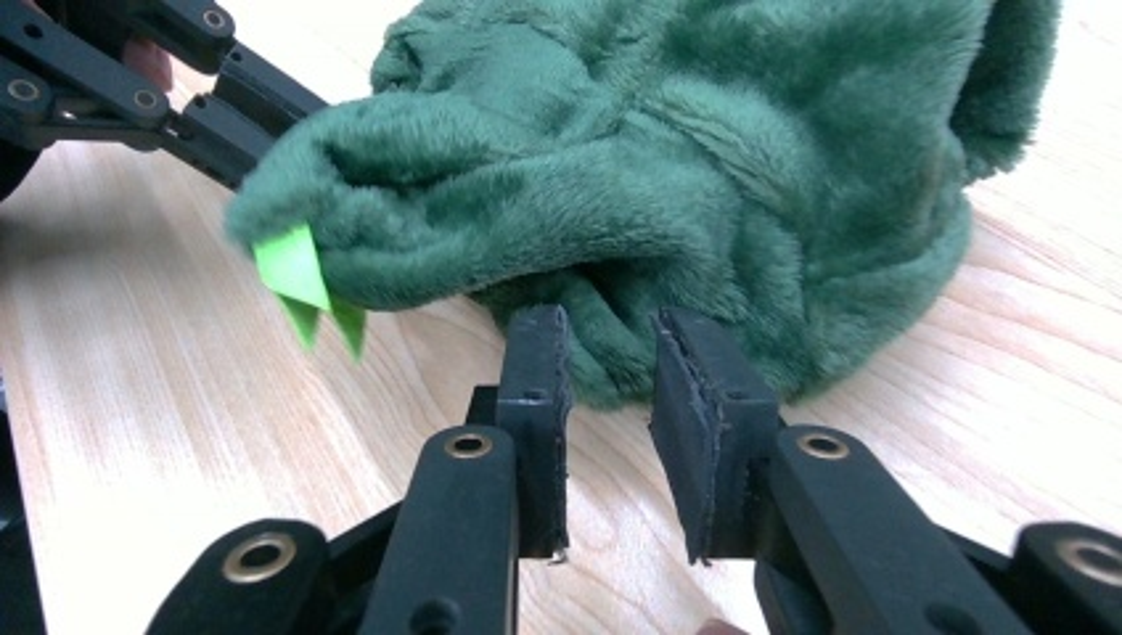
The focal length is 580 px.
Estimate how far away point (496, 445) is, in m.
0.068
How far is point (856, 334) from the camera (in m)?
0.121
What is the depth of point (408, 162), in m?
0.127
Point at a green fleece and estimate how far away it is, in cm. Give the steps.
Location: (612, 160)
Opposite edges: (234, 203), (967, 203)
Size in pixels = 967 - 234 = 733 px
Physical size: about 15.9 cm
Depth = focal length * physical size / size in pixels = 580 * 15.9 / 733 = 12.6 cm
